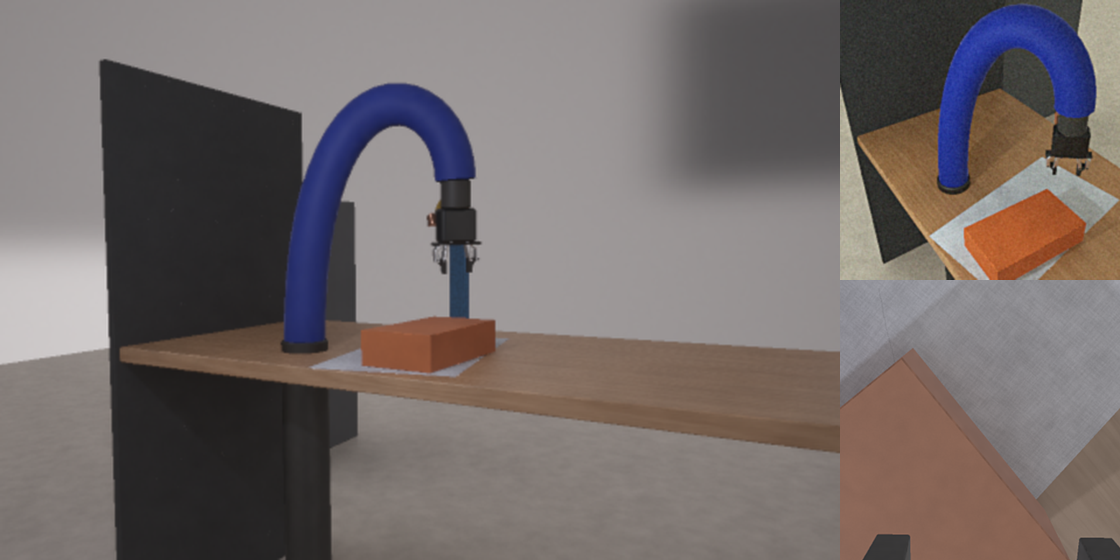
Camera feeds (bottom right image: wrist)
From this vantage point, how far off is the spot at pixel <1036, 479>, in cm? Approximately 25.7cm.
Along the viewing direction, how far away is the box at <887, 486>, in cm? It's 18.7cm away.
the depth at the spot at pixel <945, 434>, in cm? It's roughly 18.3cm from the lens.
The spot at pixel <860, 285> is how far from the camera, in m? About 0.219m from the camera.
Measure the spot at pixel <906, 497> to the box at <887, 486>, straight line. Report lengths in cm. Roughly 1.1cm.
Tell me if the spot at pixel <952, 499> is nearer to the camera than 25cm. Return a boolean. true
